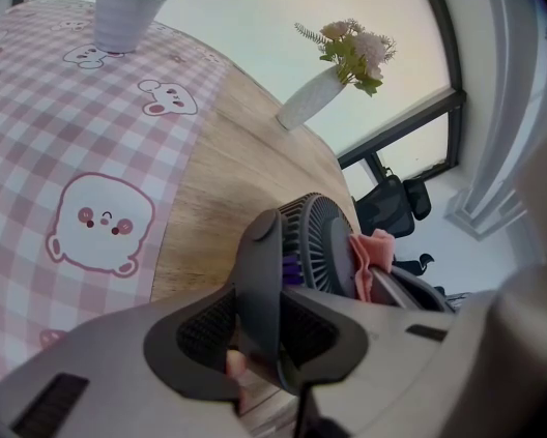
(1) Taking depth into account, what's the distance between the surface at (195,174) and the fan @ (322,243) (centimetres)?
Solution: 14.5 centimetres.
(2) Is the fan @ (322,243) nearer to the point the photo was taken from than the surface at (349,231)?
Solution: Yes.
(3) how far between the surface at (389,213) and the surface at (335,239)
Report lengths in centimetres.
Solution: 130.0 centimetres.
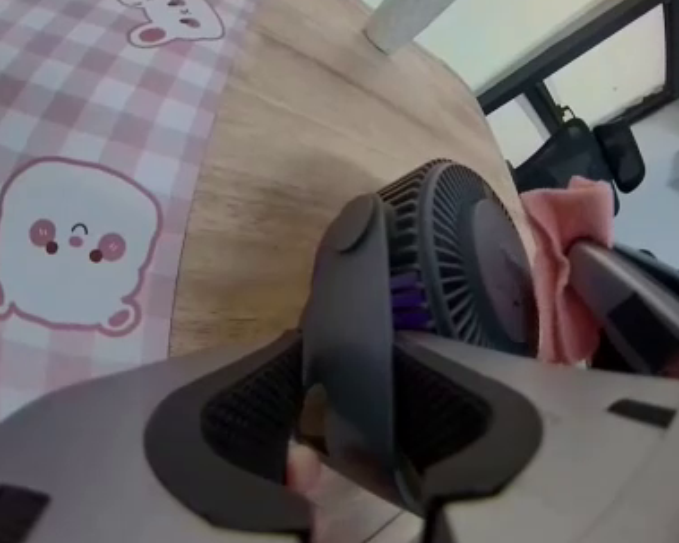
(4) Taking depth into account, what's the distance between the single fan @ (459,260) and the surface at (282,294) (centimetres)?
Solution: 9.5 centimetres.
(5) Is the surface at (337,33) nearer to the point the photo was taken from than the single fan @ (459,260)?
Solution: No.
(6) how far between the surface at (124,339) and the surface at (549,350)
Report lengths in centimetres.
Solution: 21.7 centimetres.
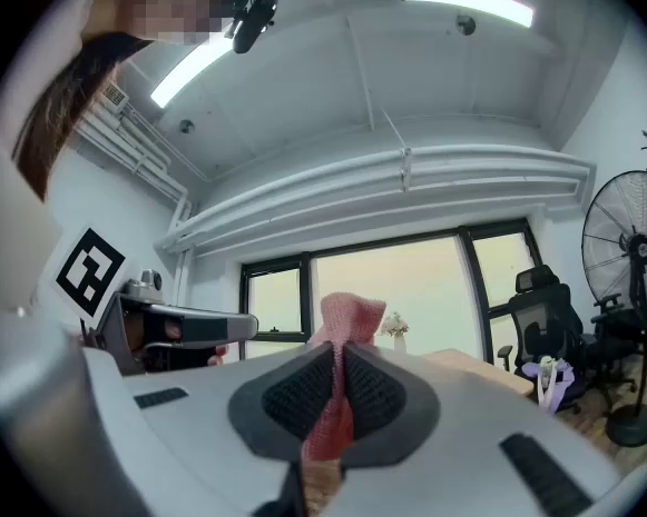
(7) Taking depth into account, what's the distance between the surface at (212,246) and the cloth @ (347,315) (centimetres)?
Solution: 261.0 centimetres.
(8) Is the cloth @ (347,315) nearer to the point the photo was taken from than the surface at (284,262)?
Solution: Yes.
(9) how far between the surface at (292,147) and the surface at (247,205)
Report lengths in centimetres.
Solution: 129.1 centimetres.
